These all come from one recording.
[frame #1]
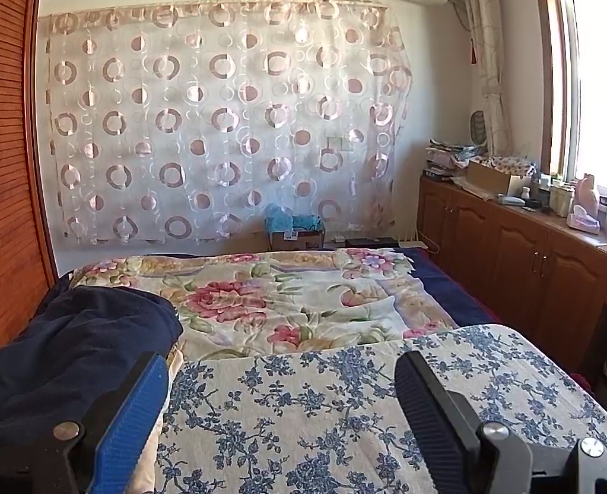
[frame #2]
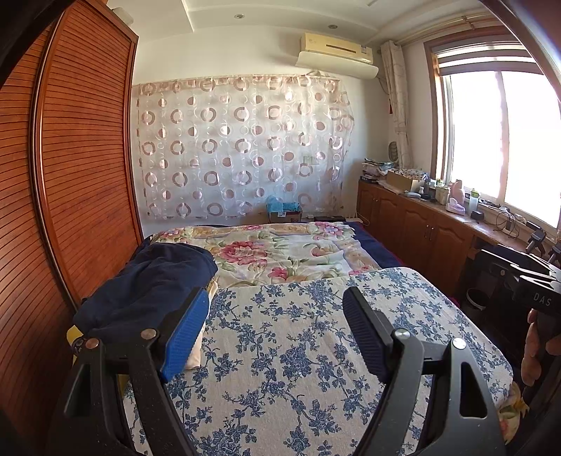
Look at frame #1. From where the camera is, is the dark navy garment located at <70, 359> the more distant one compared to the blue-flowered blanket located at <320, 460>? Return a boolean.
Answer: false
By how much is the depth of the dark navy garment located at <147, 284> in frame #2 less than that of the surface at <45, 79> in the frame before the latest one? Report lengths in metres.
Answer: 1.28
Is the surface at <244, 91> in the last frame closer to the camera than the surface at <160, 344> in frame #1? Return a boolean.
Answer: false
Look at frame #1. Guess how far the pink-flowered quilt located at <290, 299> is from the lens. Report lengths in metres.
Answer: 1.20
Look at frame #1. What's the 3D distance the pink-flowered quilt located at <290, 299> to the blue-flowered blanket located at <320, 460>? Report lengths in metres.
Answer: 0.89
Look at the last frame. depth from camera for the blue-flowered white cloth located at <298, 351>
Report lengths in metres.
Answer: 0.31
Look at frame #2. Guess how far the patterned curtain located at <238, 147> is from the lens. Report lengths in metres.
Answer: 1.90
